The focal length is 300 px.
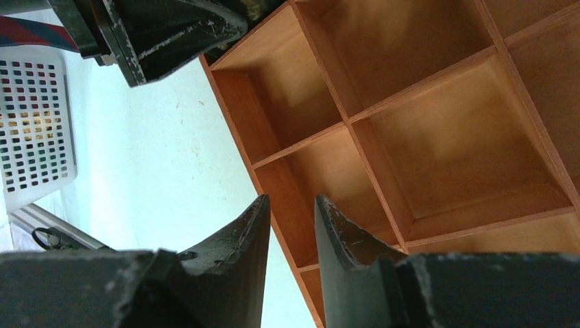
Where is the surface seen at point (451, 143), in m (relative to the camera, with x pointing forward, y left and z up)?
(0.195, -0.106, 0.014)

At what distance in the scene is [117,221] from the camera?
429 mm

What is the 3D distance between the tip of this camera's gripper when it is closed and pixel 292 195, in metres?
0.100

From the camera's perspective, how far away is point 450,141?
195 mm

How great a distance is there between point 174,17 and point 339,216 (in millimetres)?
143

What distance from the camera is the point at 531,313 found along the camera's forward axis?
0.097ft

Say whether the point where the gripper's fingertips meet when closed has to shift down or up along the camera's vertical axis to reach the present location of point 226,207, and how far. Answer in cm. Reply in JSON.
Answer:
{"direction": "down", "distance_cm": 2.8}

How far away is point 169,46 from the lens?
0.178 meters

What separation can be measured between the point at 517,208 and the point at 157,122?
0.344m

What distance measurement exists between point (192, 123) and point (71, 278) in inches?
11.83

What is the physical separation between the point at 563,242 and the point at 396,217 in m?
0.101

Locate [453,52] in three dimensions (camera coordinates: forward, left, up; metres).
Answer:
(0.185, -0.102, 0.071)

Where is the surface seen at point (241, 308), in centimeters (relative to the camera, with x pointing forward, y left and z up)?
(6.8, 1.2, -3.4)

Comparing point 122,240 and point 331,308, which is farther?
point 122,240

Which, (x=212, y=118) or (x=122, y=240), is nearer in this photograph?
(x=212, y=118)

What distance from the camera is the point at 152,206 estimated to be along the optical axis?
37.9 centimetres

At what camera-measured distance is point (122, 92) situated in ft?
1.202

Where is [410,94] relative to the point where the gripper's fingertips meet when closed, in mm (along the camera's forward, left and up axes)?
(16, -67, 57)

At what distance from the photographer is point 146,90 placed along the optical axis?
0.343 metres

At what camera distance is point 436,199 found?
20.6 centimetres

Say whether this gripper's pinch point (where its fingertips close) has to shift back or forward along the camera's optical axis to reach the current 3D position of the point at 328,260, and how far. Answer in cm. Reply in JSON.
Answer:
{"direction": "back", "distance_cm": 6.5}

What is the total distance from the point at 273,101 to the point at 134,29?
12.3 centimetres

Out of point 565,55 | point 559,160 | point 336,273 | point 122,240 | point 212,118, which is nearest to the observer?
point 336,273

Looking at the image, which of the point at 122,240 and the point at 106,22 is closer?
the point at 106,22

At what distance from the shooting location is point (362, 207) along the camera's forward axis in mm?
234

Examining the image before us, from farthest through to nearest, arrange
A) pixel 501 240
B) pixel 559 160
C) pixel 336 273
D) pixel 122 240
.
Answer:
pixel 122 240, pixel 501 240, pixel 559 160, pixel 336 273

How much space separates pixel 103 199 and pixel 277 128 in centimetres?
33.3
